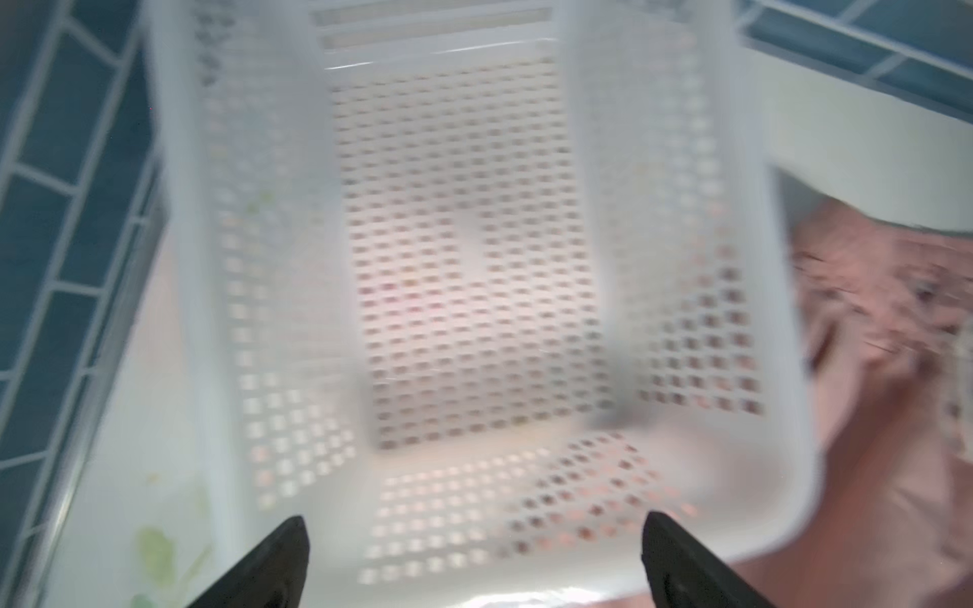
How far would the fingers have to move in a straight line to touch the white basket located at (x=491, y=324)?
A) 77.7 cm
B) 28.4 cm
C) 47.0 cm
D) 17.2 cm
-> D)
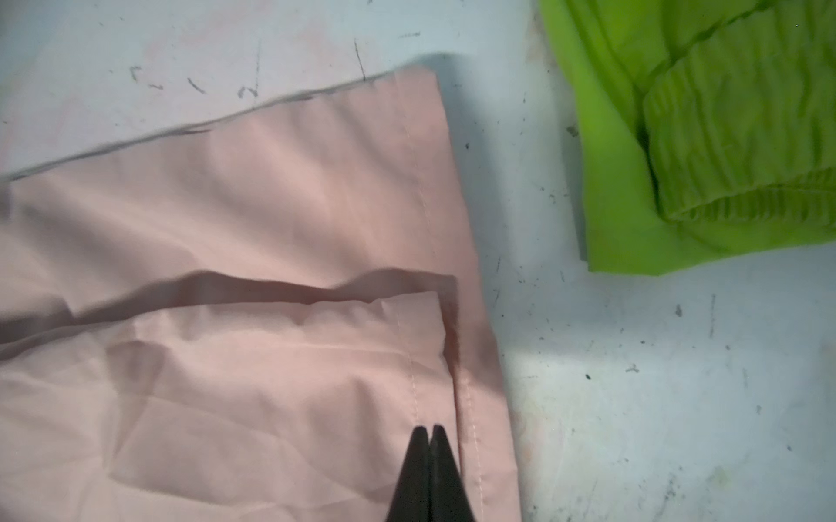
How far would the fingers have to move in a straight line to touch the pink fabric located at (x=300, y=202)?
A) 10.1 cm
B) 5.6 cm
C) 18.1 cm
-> A)
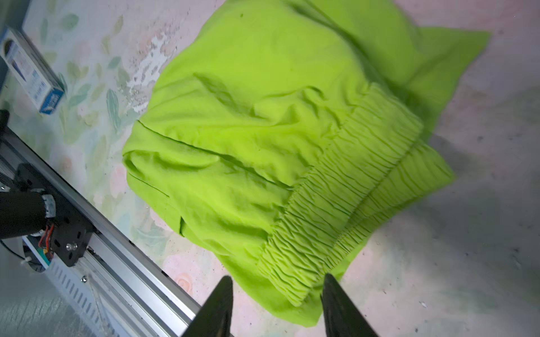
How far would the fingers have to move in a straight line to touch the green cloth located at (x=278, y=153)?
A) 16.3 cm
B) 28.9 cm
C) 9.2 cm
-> C)
